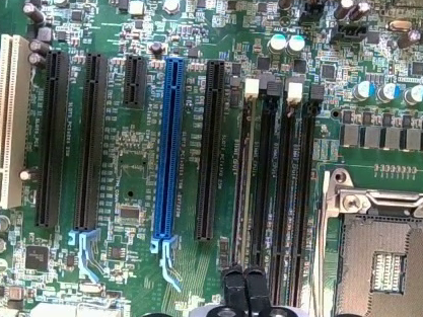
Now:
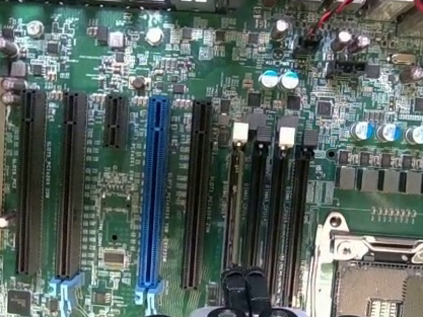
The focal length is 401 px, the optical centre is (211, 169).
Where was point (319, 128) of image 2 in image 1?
[323, 89]
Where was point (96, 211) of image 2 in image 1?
[114, 168]
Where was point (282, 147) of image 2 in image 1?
[290, 102]
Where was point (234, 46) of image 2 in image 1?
[245, 14]
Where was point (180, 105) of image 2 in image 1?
[194, 68]
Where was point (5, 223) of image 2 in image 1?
[28, 176]
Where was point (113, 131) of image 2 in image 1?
[132, 89]
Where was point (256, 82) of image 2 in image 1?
[265, 47]
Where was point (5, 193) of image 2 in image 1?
[27, 152]
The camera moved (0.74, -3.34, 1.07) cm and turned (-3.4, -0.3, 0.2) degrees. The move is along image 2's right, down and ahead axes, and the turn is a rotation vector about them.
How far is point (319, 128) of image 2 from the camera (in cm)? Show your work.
Match in image 1: (323, 89)
Lens distortion: small
Corrected for the turn = (323, 89) rotated by (3.4, 0.3, -0.2) degrees = (327, 63)
Parallax in y = 63 - 128 = -65 px
Pixels from centre = 63 - 169 = -106 px
Depth = (focal length * move down - pixels from centre * move ahead) / parallax = (401 * (-3.34) - (-106) * 1.07) / (-65) = (-1339.34 - (-113.42)) / (-65) = -1225.92 / (-65) = 18.9 cm
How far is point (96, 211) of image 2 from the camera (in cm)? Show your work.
Match in image 1: (114, 168)
Lens distortion: small
Corrected for the turn = (114, 168) rotated by (3.4, 0.3, -0.2) degrees = (116, 145)
Parallax in y = 145 - 211 = -66 px
Pixels from centre = 145 - 169 = -24 px
Depth = (focal length * move down - pixels from centre * move ahead) / parallax = (401 * (-3.34) - (-24) * 1.07) / (-66) = (-1339.34 - (-25.68)) / (-66) = -1313.66 / (-66) = 19.9 cm
